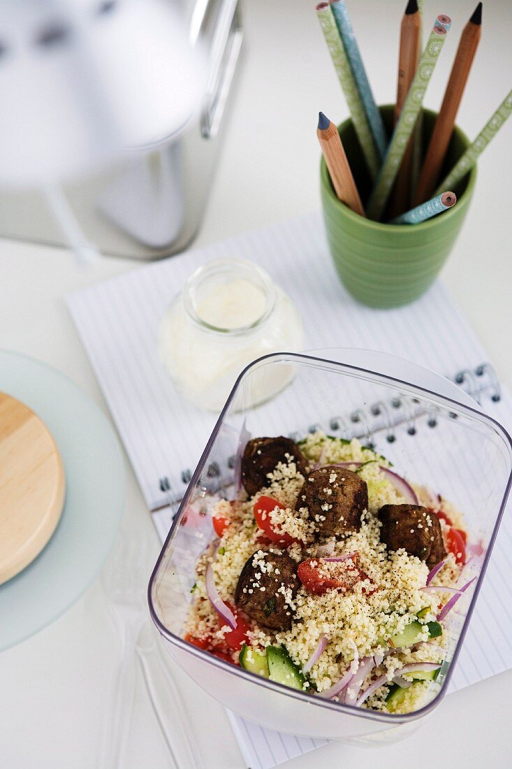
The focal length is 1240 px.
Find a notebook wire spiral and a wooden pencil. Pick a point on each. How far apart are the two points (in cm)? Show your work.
Notebook wire spiral: at (358, 428), depth ≈ 55.5 cm
Wooden pencil: at (407, 117), depth ≈ 50.2 cm
Gap across the image ≈ 12.8 cm
Depth gap = 55.5 - 50.2 = 5.3 cm
Total distance = √(gap across the image² + depth gap²) = √(12.8² + 5.3²) = 13.9 cm
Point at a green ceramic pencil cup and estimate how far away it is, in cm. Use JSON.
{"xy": [387, 245], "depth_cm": 53.2}
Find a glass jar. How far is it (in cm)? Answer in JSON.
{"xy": [226, 331], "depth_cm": 52.7}
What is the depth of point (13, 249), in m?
0.616
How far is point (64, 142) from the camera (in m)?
0.435
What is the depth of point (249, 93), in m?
0.649
